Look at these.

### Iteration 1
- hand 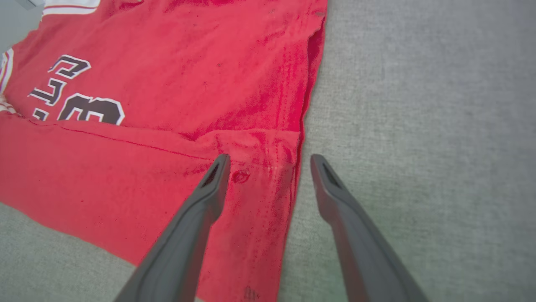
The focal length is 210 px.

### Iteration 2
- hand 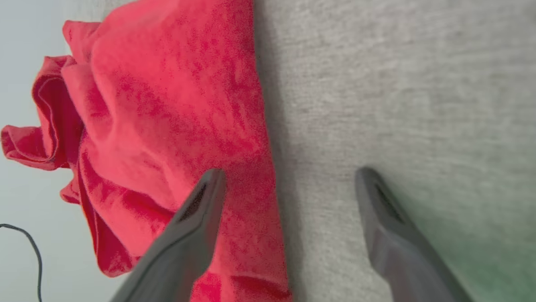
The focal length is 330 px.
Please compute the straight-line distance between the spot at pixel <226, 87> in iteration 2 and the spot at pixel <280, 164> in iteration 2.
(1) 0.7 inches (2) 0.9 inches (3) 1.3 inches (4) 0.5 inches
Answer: 3
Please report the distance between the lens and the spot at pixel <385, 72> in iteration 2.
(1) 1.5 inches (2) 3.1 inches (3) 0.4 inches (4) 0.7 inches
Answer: 2
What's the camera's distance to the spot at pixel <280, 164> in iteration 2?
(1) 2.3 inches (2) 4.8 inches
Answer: 2
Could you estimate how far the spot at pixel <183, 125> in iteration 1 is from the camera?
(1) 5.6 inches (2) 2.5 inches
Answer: 1
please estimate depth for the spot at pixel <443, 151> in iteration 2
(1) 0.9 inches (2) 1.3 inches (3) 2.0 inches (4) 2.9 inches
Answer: 4
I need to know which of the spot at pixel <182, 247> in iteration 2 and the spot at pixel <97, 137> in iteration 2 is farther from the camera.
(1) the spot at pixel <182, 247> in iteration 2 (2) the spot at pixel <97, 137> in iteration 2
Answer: 2
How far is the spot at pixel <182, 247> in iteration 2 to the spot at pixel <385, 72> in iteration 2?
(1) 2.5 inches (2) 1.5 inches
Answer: 1
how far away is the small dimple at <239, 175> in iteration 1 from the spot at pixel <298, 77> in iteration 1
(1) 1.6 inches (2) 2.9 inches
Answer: 2
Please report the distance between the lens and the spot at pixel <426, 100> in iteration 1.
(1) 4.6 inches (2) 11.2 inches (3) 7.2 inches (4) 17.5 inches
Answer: 1
